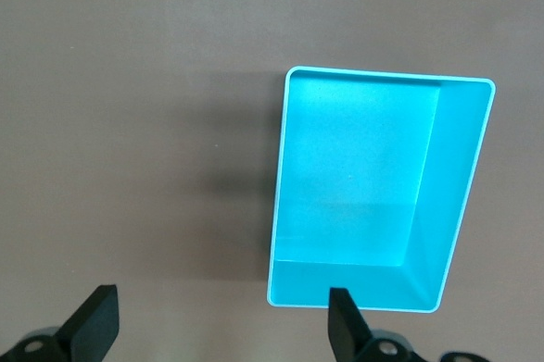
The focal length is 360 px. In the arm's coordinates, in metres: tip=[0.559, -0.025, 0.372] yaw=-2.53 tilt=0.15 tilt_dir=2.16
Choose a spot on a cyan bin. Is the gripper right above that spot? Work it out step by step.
Cyan bin: pixel (458, 182)
Spot straight below the gripper: (241, 139)
Error right in the image ~ 0.279 m
Error up in the image ~ -0.043 m
Image right, in the arm's axes = (cos(yaw), sin(yaw)) = (cos(-2.53), sin(-2.53)) = (-0.819, -0.574)
Image up, in the arm's axes = (-sin(yaw), cos(yaw)) = (0.574, -0.819)
Move = error right * image right + error up * image up = 0.279 * (-0.819, -0.574) + (-0.043) * (0.574, -0.819) = (-0.253, -0.125) m
New position = tip + move = (0.559, -0.025) + (-0.253, -0.125) = (0.306, -0.150) m
Length of the move = sqrt((-0.253)**2 + (-0.125)**2) = 0.282 m
Lined up (within 0.02 m)? 0.282 >= 0.02, so no
